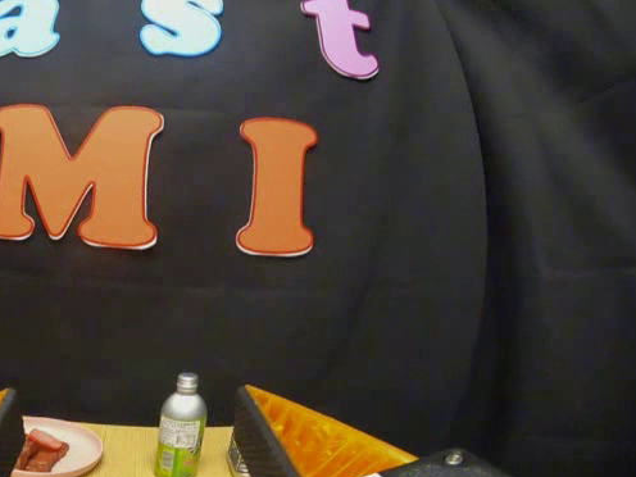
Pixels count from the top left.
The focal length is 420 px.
### Which of these two is further from the camera: the surface at [325, 386], the surface at [459, 99]? Answer in a sentence.
Of the two, the surface at [325, 386] and the surface at [459, 99], the farther is the surface at [459, 99].

### dist the surface at [459, 99] to the surface at [77, 28]? Answer in a sentence.
The direct distance between the surface at [459, 99] and the surface at [77, 28] works out to 1039 millimeters.

### Which lies at the greater depth: the surface at [204, 305] or the surface at [457, 244]? Answer in a sentence.
Between the surface at [457, 244] and the surface at [204, 305], the one that lies farther from the camera is the surface at [457, 244].

